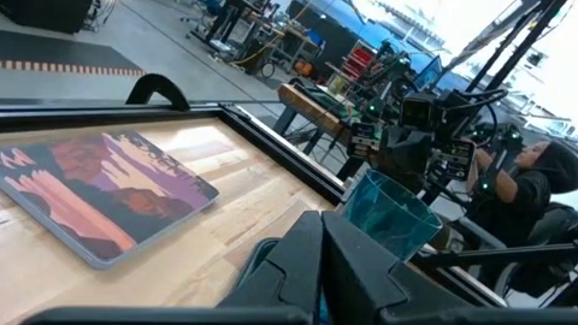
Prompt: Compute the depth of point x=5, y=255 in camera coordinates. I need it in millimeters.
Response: ~270mm.

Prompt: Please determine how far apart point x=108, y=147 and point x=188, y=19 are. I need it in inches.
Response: ~223.7in.

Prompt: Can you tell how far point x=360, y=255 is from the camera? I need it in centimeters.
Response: ~7.7cm.

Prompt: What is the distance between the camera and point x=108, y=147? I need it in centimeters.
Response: ~45.7cm.

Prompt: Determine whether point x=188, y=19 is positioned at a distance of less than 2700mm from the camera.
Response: No.

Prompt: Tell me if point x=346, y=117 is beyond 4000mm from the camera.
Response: No.

